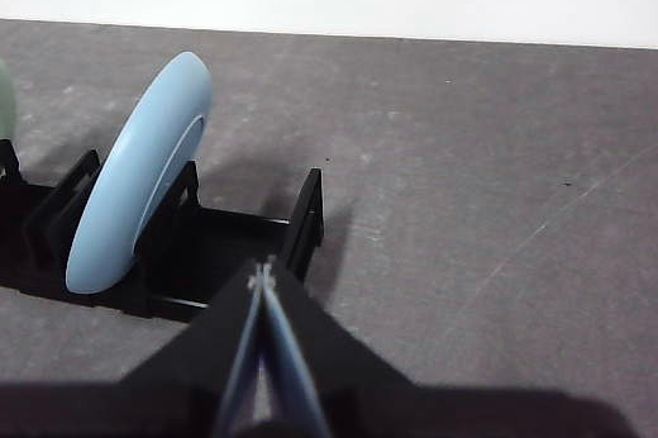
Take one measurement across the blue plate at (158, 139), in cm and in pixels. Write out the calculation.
Physical size ≈ 18.0 cm
Opposite edges: (73, 292), (202, 64)
Apparent size = √((202 − 73)² + (292 − 64)²) = 262 px
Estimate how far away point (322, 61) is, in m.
0.75
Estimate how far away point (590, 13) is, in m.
0.71
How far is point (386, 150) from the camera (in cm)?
59.2
